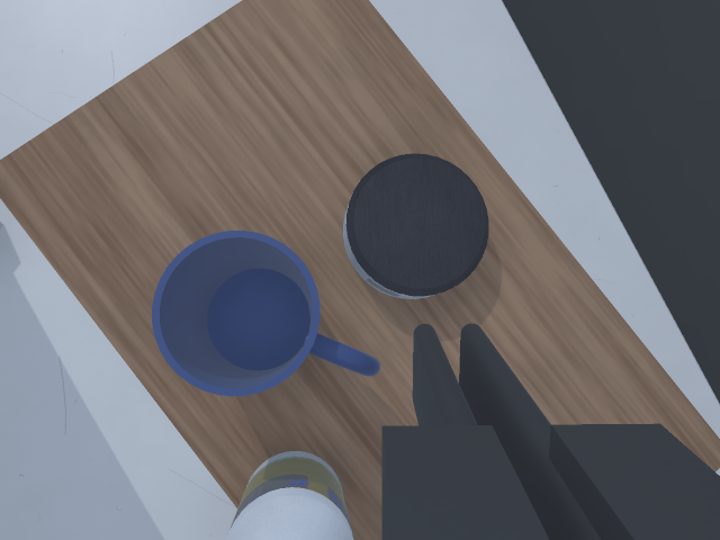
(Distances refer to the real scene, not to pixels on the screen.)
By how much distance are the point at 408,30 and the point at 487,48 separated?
0.06 m

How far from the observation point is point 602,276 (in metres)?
0.36

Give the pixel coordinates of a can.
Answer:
[415, 226]

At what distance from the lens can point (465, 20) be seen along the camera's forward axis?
1.235 ft

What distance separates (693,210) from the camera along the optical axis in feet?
2.29

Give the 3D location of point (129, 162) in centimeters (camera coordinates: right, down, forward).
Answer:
(-14.2, -6.6, 34.3)

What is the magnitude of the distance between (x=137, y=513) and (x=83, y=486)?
35 mm

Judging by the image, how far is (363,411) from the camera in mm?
340

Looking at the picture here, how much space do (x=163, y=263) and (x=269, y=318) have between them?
73 mm

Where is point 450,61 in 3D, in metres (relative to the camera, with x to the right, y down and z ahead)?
(0.061, -0.140, 0.372)

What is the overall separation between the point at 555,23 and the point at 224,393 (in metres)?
0.75

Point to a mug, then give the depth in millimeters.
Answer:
(243, 316), 335 millimeters

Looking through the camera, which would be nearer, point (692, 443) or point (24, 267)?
point (24, 267)

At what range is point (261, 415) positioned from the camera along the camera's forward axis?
0.33 metres

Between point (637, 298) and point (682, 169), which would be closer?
point (637, 298)

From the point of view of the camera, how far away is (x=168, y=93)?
35.0cm

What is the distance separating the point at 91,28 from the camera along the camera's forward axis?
35.1 centimetres

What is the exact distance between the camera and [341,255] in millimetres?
349

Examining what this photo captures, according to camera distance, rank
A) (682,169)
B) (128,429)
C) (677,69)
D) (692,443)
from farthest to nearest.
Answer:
(682,169) > (677,69) > (692,443) > (128,429)
